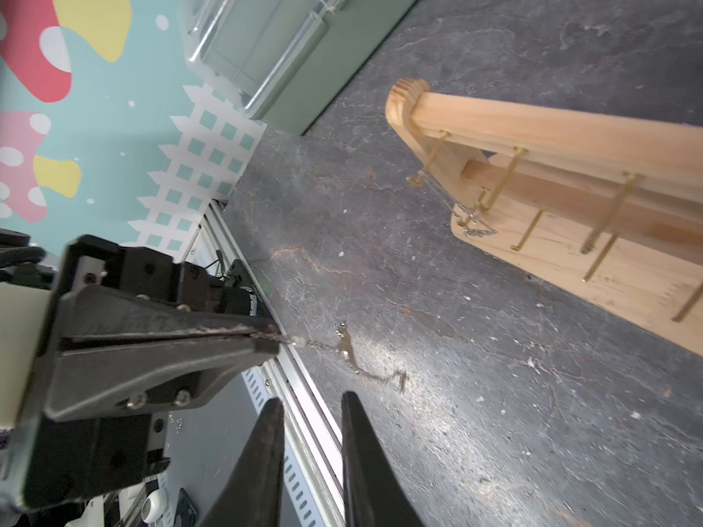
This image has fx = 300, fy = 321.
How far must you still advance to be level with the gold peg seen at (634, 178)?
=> Around 5.1 centimetres.
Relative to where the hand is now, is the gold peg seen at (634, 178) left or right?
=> Right.
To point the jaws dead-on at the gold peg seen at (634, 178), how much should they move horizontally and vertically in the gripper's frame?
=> Right by 12.4 centimetres, then up by 6.2 centimetres.
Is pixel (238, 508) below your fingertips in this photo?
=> Yes.
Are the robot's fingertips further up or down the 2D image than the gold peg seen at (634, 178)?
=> Down.
